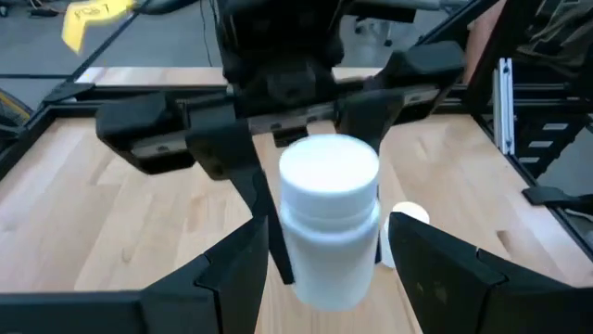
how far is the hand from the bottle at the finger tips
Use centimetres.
1.1 centimeters
